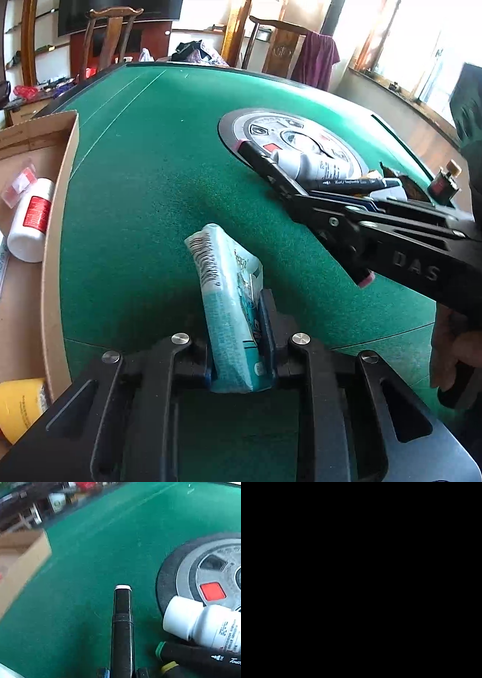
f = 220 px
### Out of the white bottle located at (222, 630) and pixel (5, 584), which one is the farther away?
pixel (5, 584)

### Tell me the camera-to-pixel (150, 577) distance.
0.233 m

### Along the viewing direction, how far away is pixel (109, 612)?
0.204 m

